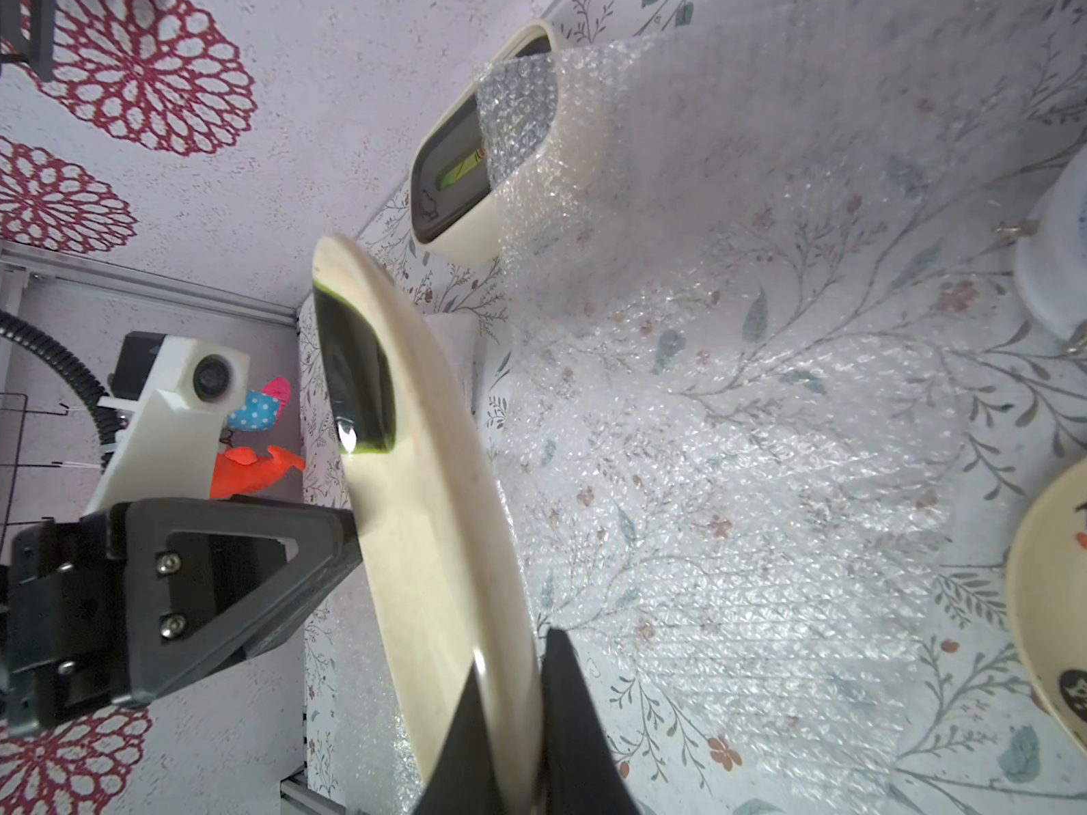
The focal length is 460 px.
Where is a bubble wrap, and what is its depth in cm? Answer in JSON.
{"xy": [732, 434], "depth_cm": 29.0}
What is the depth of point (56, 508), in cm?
60.5
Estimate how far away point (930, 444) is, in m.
0.225
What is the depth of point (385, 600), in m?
0.160
